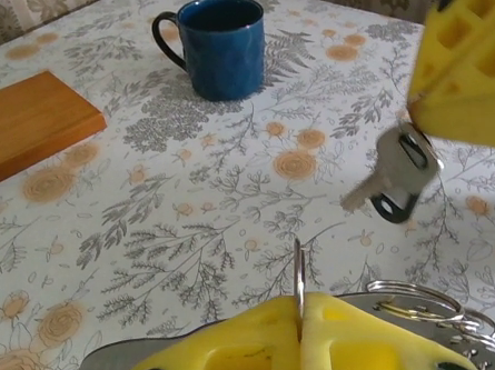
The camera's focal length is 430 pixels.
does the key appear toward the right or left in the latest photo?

right

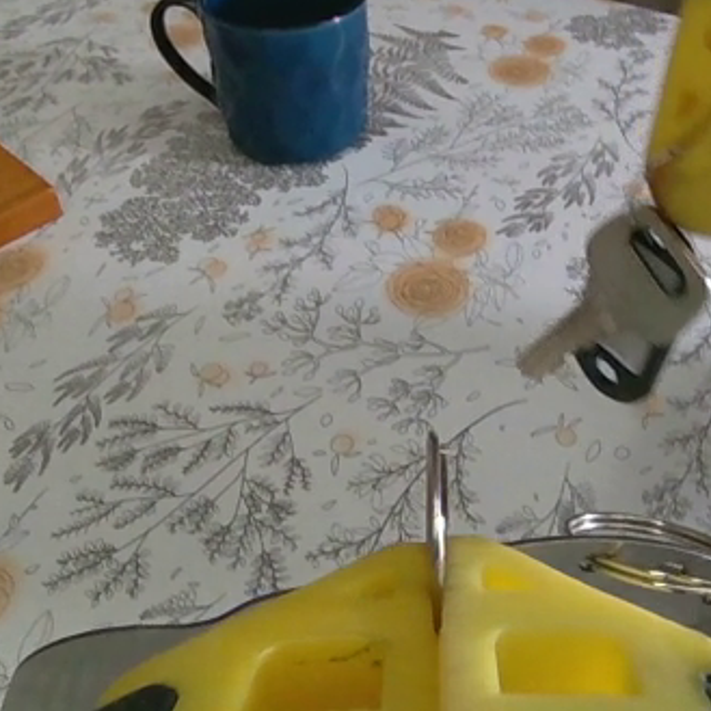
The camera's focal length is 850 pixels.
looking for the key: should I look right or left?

right

